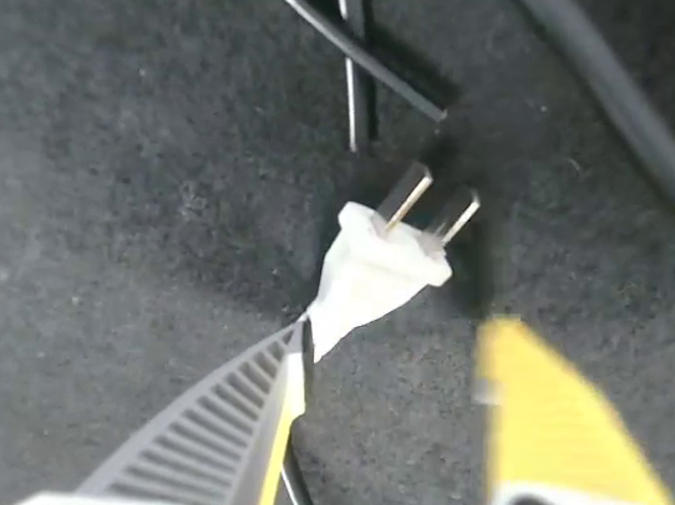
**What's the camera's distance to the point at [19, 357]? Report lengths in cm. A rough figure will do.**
13 cm

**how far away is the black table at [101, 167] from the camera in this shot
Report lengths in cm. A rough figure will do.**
11 cm

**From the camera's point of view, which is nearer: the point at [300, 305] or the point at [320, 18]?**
the point at [320, 18]

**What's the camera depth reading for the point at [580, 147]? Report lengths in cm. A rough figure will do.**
11 cm

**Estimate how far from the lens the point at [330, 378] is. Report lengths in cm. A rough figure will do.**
13 cm

